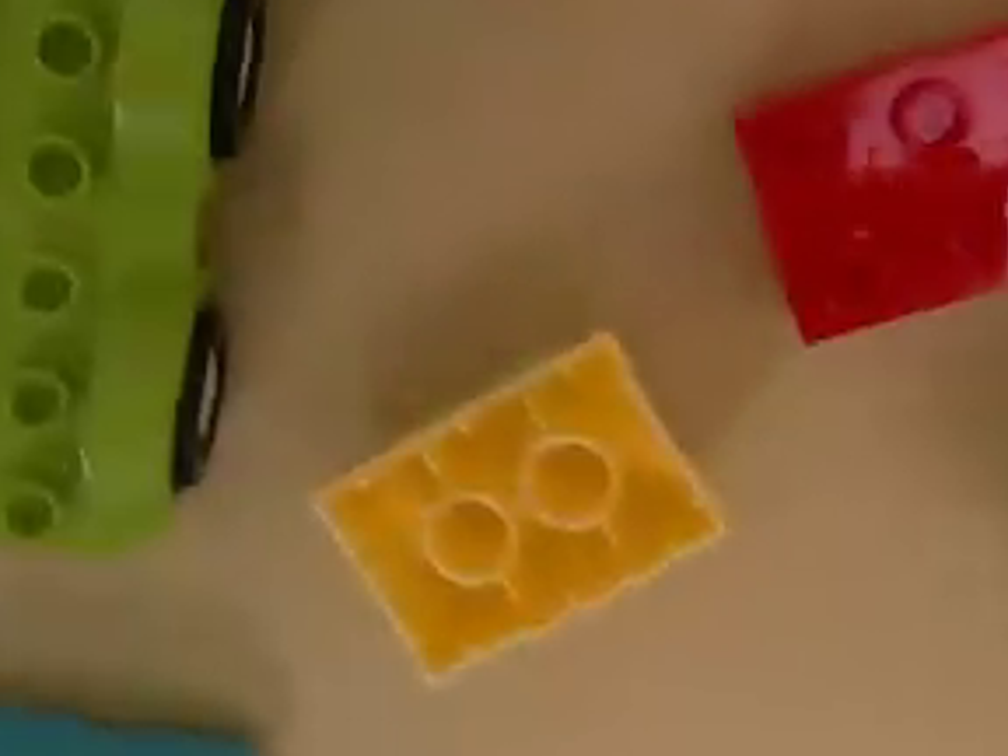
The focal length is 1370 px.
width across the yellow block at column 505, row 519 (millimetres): 32
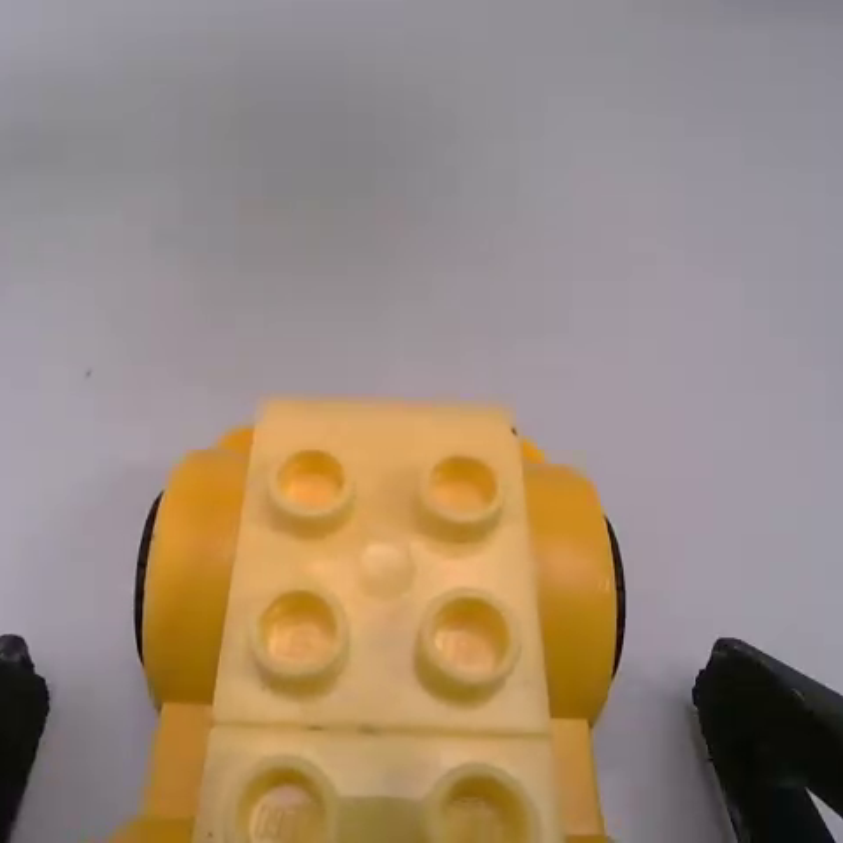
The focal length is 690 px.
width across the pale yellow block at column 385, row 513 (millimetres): 31
